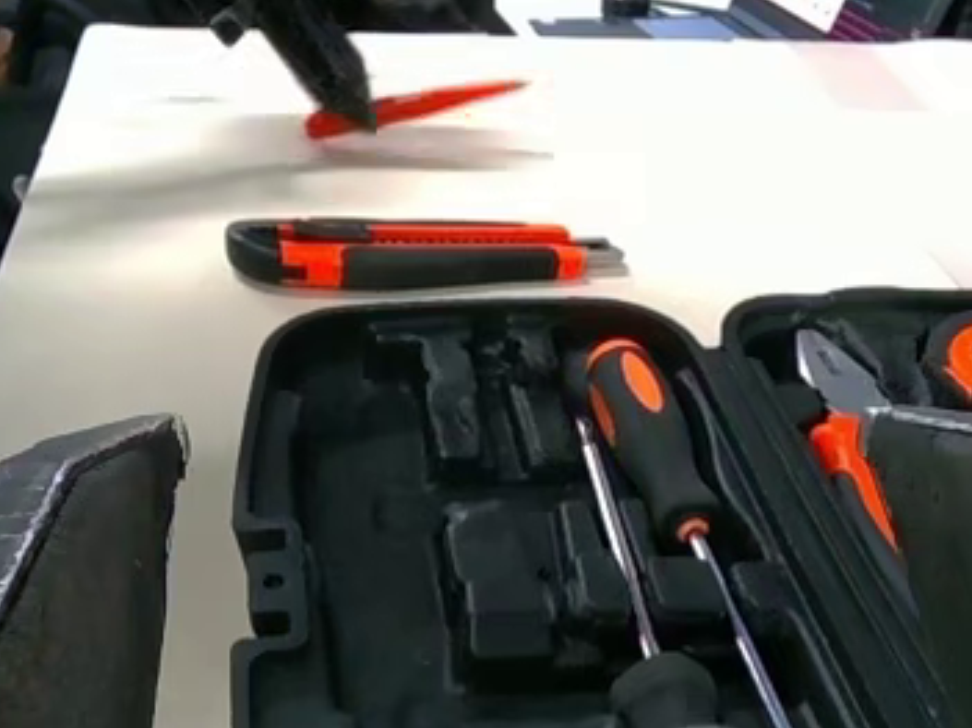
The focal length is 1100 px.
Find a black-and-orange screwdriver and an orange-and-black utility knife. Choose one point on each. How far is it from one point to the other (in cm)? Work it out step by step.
Black-and-orange screwdriver: pixel (641, 422), depth ≈ 31.3 cm
Orange-and-black utility knife: pixel (303, 256), depth ≈ 40.2 cm
Difference in the image plane ≈ 12.4 cm
Depth difference = 40.2 - 31.3 = 8.9 cm
Straight-line distance = √(difference in the image plane² + depth difference²) = √(12.4² + 8.9²) = 15.3 cm
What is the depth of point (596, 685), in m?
0.251
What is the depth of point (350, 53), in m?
0.487
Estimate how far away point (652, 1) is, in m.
1.086
